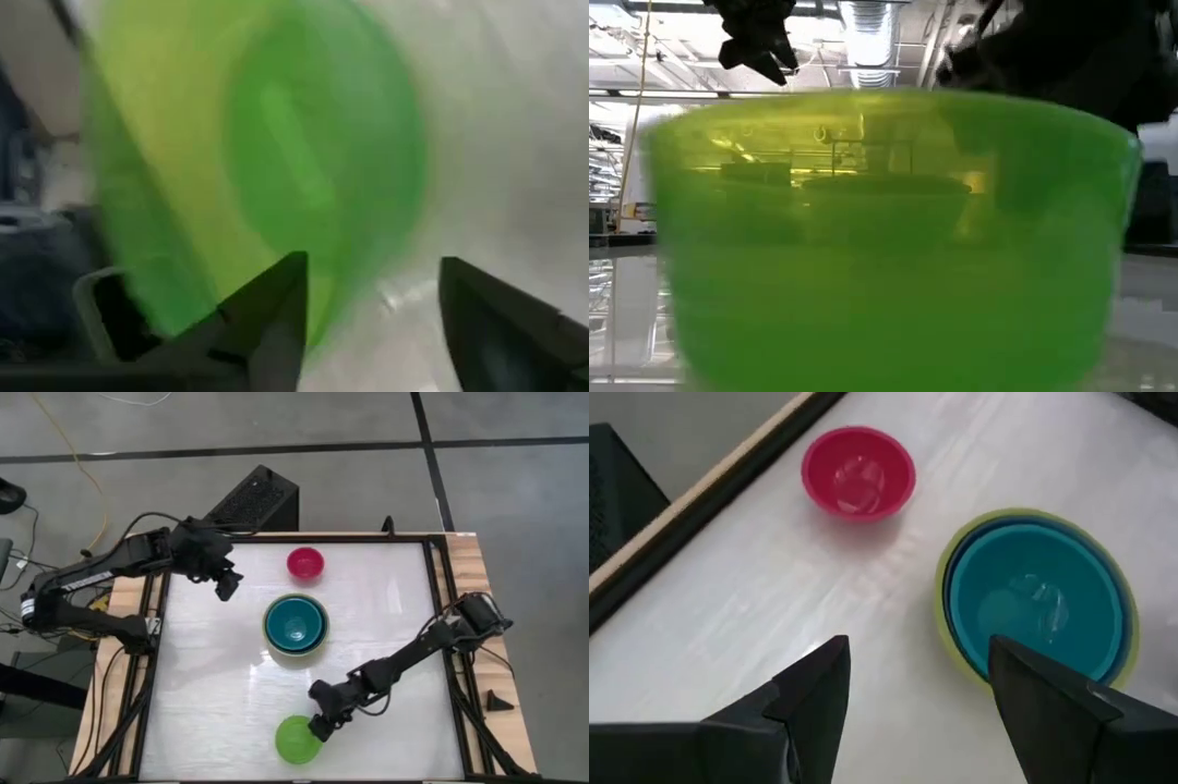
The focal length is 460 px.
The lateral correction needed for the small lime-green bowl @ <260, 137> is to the left.
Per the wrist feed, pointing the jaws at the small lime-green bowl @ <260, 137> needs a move up.
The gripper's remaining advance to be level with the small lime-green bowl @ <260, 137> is 0.076 m.
